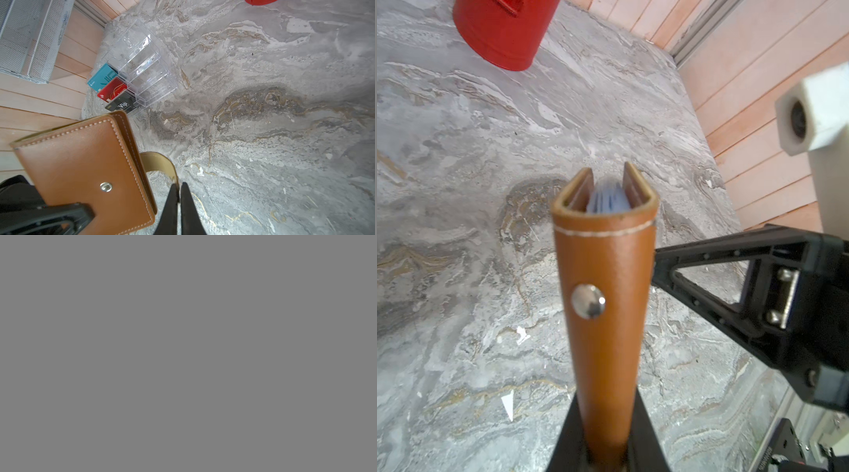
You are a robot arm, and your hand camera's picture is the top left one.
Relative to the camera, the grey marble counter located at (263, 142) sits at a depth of 17.8 cm.
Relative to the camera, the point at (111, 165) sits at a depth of 10.1 cm.
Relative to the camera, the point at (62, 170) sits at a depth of 9.6 cm.
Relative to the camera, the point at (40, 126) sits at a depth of 51.9 cm.
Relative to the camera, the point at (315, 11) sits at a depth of 17.6 cm.
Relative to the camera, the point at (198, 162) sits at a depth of 22.4 cm.
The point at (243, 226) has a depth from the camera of 17.1 cm.
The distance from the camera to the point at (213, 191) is 20.0 cm.
